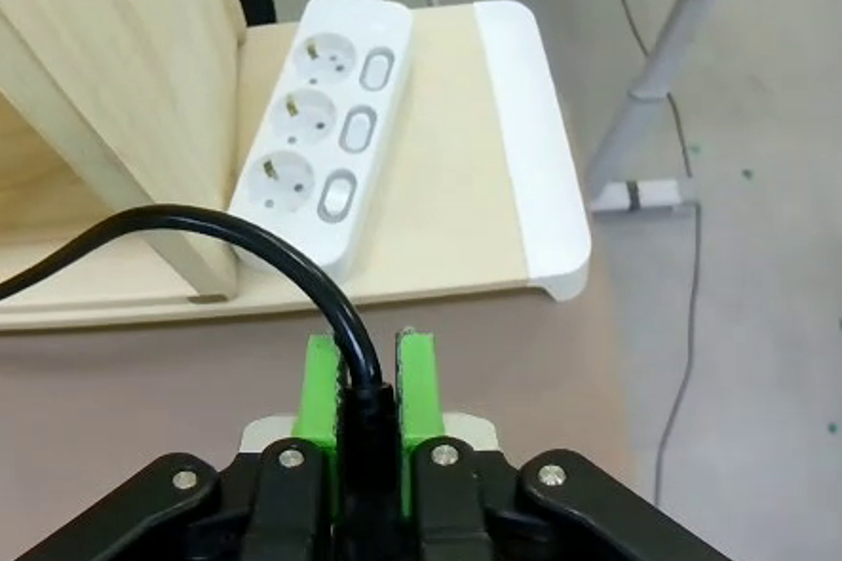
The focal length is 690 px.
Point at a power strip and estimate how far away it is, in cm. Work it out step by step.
Location: (324, 132)
Edges: (266, 108), (386, 147)
Span in the image = sqrt((386 - 266)**2 + (147 - 108)**2) = 126 px
Physical span ~ 7.6 cm
Distance = focal length * physical span / span in the image = 690 * 7.6 / 126 = 41.6 cm
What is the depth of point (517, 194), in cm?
40.4
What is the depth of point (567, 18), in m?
1.628
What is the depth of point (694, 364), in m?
1.258
